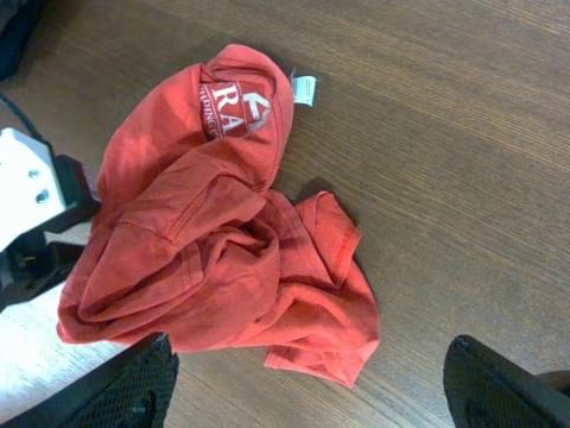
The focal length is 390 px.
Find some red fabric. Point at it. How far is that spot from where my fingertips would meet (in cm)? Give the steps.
Where the fingertips would meet: at (308, 354), depth ≈ 9.5 cm
Red fabric: at (215, 265), depth ≈ 31.5 cm
Forward = object depth - fingertip depth = 31.5 - 9.5 = 22.0 cm
Right of the fingertips ≈ -7.6 cm
Down from the fingertips ≈ 0.8 cm
Distance = √(forward² + right² + down²) = √(22.0² + (-7.6)² + 0.8²) = 23.3 cm
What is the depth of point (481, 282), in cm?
34.2
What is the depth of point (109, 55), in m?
0.46
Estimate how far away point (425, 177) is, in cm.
36.2
